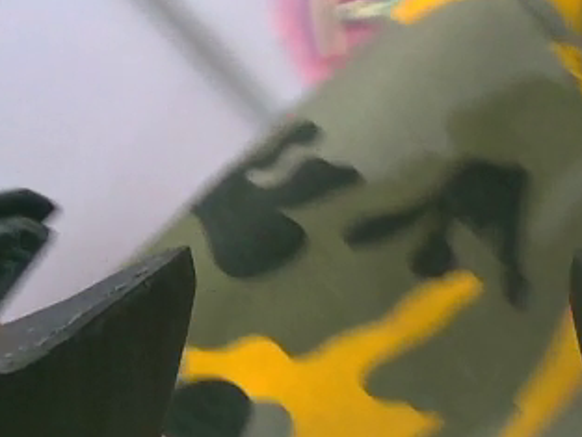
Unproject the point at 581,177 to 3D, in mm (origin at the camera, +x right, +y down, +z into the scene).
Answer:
(101, -13, 242)

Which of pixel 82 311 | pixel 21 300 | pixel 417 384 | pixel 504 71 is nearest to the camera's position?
pixel 82 311

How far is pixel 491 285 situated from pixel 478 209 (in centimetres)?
3.3

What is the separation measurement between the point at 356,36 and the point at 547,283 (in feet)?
0.899

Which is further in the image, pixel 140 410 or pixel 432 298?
pixel 432 298

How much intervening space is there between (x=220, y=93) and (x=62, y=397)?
0.978 meters

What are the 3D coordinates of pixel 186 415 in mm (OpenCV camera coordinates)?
(-36, 70, 270)

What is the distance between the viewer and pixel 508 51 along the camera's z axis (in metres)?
0.218

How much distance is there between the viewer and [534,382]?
28.6 centimetres

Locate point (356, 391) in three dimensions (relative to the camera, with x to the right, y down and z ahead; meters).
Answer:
(0.025, 0.065, 0.275)

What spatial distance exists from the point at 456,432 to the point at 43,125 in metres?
0.719

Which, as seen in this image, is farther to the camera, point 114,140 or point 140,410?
point 114,140

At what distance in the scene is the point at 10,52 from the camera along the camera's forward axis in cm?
85.5

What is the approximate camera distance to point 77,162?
92.1 centimetres

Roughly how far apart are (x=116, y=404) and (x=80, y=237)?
2.781 feet

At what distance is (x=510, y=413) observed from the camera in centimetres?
29.3

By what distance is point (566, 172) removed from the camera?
0.240 m

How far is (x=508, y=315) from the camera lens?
0.267m

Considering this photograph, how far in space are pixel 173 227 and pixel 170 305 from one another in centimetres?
11.4

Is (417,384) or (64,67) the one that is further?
(64,67)

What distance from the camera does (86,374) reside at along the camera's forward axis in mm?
104

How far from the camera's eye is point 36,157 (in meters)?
0.885

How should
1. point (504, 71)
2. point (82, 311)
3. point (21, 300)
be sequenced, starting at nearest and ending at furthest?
point (82, 311) → point (504, 71) → point (21, 300)
